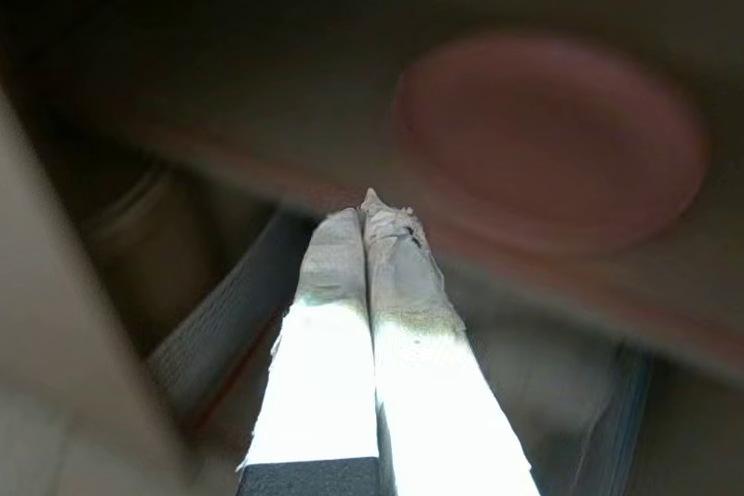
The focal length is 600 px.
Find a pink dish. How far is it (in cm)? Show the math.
Position in the image: (553, 141)
Endpoints: (399, 144), (707, 144)
Size in pixels = 707 - 399 = 308 px
Real size ~ 20.2 cm
Depth = focal length * real size / size in pixels = 600 * 20.2 / 308 = 39.4 cm
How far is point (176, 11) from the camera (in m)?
0.547
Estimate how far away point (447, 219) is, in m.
0.374
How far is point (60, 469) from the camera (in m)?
0.787
